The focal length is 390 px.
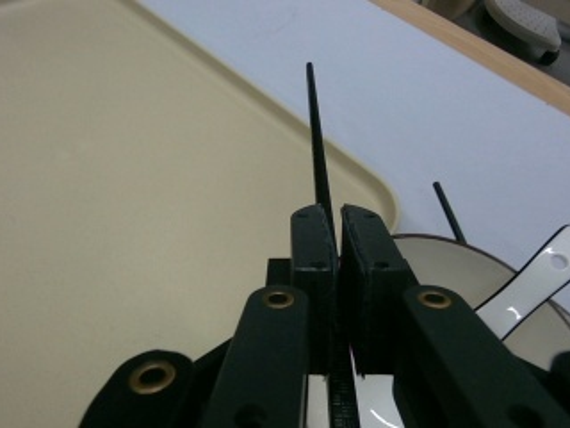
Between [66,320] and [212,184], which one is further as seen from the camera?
[212,184]

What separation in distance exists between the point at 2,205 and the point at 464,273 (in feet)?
0.813

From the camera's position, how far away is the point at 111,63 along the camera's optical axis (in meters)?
0.309

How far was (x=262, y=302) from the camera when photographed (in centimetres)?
7.1

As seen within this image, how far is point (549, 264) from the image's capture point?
5.94 inches

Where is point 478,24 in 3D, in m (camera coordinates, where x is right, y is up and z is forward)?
(0.788, 0.773, 1.540)

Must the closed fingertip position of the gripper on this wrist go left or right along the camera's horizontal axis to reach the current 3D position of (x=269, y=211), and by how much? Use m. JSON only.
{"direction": "left", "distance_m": 0.022}

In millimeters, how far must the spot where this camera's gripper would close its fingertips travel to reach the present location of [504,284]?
91

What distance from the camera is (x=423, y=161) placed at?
289 mm

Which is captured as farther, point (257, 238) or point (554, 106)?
point (554, 106)

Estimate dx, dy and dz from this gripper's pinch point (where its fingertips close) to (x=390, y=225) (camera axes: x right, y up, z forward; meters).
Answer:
(0.054, 0.001, 0.130)

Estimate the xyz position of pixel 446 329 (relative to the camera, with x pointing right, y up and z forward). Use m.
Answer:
(0.026, -0.018, 0.061)

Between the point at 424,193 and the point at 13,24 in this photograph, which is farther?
the point at 13,24

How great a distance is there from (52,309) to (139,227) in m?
0.060

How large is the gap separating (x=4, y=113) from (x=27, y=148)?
3.9 centimetres

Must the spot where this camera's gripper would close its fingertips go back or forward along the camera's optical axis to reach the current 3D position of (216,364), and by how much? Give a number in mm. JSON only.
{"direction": "back", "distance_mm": 47}

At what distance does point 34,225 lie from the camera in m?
0.220

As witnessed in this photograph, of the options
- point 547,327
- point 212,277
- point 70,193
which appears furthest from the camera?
point 70,193

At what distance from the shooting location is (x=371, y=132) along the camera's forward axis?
30.0 centimetres

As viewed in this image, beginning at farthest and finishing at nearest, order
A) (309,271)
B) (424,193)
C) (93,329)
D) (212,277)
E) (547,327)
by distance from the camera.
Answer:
(424,193) → (212,277) → (93,329) → (547,327) → (309,271)

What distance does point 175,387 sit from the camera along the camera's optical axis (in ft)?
0.179

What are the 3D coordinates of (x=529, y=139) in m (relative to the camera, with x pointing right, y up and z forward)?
(0.208, 0.063, 0.320)

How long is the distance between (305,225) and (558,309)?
0.122 m

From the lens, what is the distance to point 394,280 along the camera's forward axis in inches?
2.97

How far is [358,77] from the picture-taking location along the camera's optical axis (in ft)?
1.119

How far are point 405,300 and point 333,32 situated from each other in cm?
36.6

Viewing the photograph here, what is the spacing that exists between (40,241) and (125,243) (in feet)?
0.147
